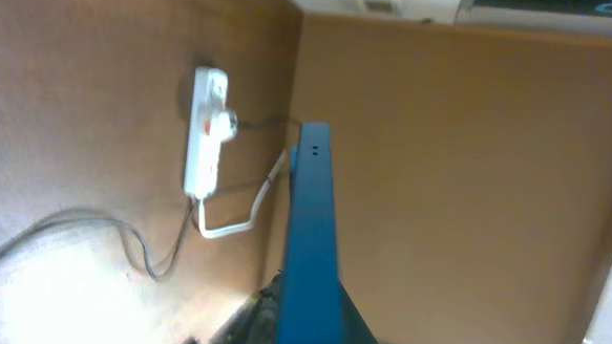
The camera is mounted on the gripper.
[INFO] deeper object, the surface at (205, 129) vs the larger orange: larger orange not found
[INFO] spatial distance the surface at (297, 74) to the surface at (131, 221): 57.6 centimetres
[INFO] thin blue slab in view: YES
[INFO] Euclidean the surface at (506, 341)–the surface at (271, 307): 94.7 centimetres
